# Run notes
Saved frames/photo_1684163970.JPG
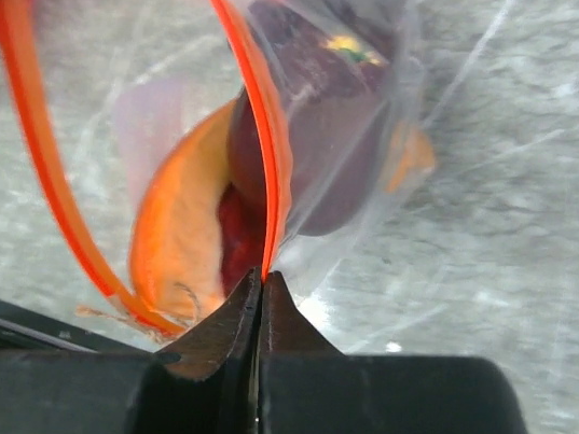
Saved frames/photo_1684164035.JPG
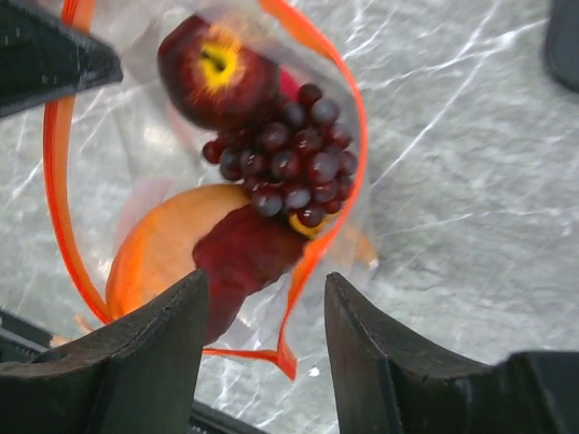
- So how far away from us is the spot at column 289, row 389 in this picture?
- about 15.9 inches
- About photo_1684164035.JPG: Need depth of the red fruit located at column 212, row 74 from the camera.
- about 9.1 inches
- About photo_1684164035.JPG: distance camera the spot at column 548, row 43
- about 15.7 inches
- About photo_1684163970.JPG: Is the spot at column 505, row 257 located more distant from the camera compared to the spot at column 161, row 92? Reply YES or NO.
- NO
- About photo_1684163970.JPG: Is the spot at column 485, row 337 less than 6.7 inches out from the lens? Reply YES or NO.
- NO
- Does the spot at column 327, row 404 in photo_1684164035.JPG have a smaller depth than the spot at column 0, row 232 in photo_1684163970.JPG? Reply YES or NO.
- YES
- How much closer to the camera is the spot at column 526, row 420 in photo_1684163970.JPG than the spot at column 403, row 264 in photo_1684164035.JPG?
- 3.1 inches
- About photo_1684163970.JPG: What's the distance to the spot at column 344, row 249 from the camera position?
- about 14.1 inches
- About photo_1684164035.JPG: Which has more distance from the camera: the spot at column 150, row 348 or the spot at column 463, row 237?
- the spot at column 463, row 237
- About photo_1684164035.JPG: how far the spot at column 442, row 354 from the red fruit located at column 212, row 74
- about 7.8 inches
